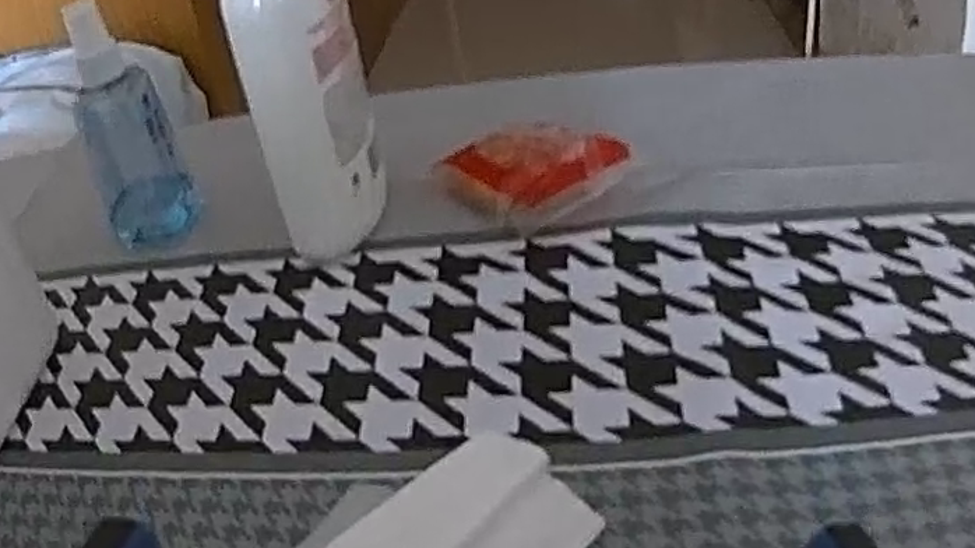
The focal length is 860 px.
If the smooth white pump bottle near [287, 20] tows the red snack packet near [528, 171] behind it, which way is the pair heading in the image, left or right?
left
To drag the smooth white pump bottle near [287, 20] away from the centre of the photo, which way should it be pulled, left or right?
left
